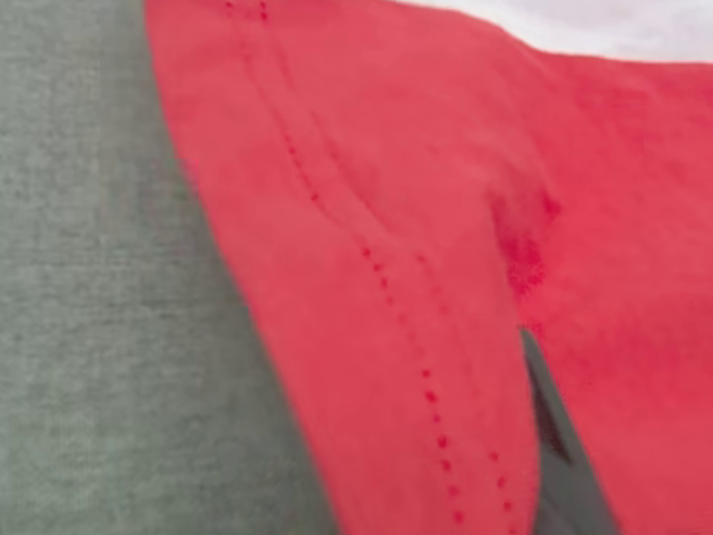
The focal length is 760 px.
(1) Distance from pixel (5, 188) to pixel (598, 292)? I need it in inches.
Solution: That's roughly 3.8 in.
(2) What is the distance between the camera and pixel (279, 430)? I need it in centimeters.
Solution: That's 11.4 cm.
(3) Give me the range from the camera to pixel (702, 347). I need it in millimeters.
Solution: I'd estimate 127 mm.
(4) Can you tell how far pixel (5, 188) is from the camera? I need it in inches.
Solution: That's 5.0 in.
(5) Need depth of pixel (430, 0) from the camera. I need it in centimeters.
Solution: Roughly 14.8 cm from the viewpoint.
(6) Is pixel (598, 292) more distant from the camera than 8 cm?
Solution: yes
